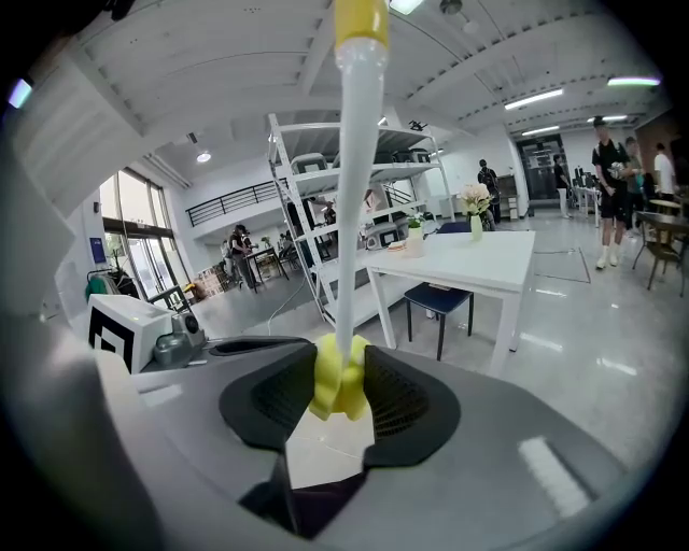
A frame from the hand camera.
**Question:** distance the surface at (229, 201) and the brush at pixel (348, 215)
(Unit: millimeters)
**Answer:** 7061 millimetres

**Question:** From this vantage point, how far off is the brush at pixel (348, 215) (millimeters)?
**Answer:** 63 millimetres

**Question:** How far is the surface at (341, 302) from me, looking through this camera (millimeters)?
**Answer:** 83 millimetres

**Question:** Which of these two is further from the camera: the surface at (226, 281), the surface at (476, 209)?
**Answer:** the surface at (226, 281)

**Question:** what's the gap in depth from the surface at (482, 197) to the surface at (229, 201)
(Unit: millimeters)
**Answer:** 4538 millimetres

